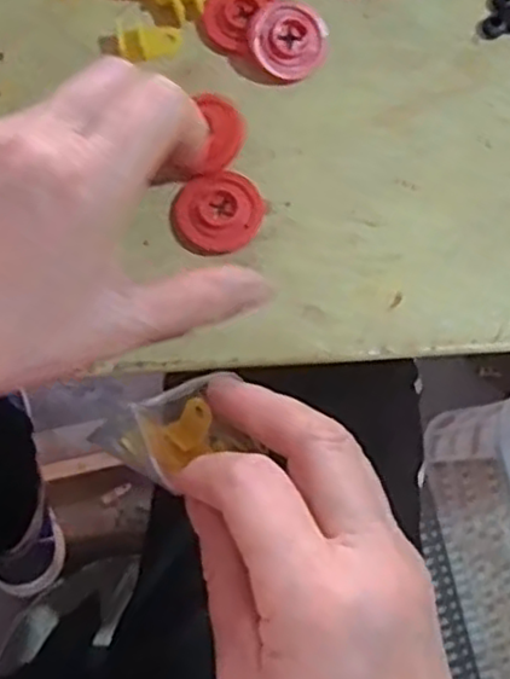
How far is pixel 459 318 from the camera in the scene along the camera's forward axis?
30.4 centimetres

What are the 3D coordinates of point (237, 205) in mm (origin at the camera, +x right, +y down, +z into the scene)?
(-7, -51, 302)

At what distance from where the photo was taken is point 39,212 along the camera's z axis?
0.237 meters

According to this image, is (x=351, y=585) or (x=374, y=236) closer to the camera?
(x=351, y=585)

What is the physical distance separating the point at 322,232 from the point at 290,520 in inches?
4.63

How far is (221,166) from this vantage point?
30.2 centimetres

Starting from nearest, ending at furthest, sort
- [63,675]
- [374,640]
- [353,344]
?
[374,640] → [353,344] → [63,675]

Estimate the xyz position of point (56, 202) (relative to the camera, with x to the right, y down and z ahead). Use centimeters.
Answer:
(-6.0, -4.2, 23.7)

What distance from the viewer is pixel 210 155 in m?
0.299

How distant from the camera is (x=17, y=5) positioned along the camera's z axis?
1.064 ft

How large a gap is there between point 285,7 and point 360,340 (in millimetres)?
136

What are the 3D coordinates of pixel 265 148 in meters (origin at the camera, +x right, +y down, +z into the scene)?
(0.004, -0.076, 0.314)

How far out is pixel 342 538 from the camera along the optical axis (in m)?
0.243

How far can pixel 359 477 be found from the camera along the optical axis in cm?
25.3

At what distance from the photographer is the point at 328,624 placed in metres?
0.226

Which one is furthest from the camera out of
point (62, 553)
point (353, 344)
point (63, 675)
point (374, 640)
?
point (62, 553)

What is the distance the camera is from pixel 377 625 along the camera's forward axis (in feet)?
0.761

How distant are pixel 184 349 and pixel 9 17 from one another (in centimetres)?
16.1

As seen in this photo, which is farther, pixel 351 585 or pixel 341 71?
pixel 341 71

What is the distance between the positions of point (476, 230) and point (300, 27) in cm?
10.6

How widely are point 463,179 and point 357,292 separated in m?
0.064

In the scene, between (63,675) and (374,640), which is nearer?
(374,640)

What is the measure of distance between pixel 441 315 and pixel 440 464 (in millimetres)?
713
